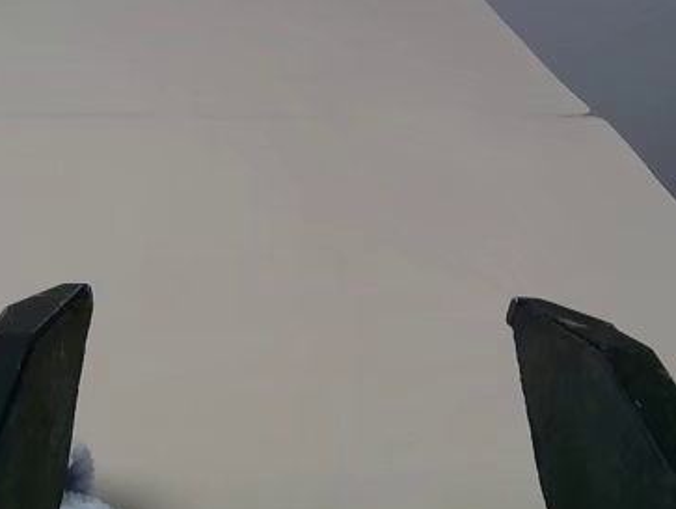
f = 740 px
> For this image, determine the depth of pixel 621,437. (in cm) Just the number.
9.3
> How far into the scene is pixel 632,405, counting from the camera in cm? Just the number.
9.2
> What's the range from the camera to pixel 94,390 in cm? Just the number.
24.2
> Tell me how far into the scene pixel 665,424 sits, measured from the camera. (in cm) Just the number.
8.9
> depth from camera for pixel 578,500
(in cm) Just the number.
10.2
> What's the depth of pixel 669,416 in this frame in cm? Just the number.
9.0
